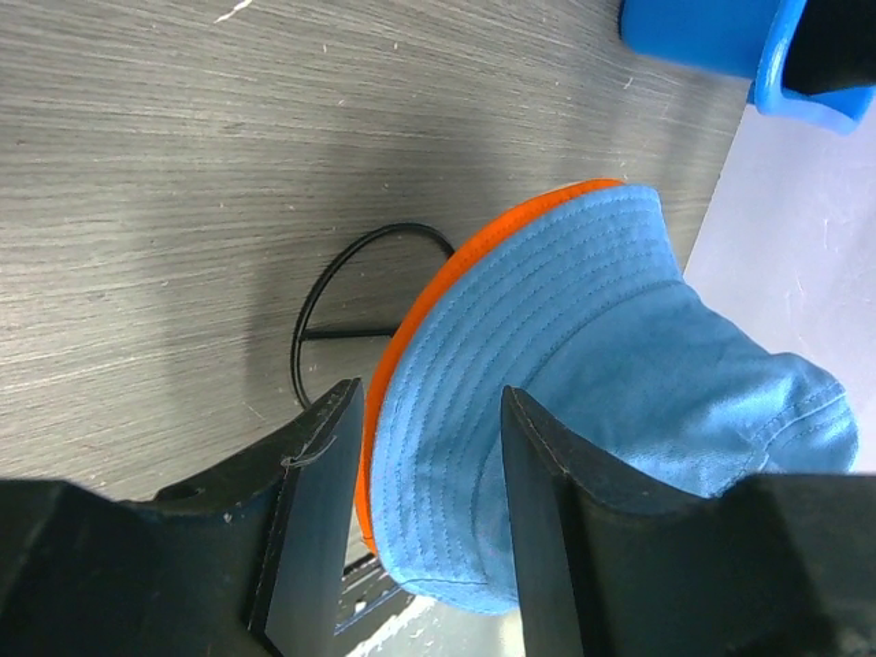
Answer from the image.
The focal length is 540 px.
Operator: Should the gripper move right or left so that it ends up closer to the blue hat located at 579,314?
Robot: Right.
Operator: So if the orange brim located at 500,229 were to go to where the blue hat located at 579,314 is, what's that move in the camera's left/right, up/down and forward/back?
Robot: Right 31 mm, down 39 mm and back 21 mm.
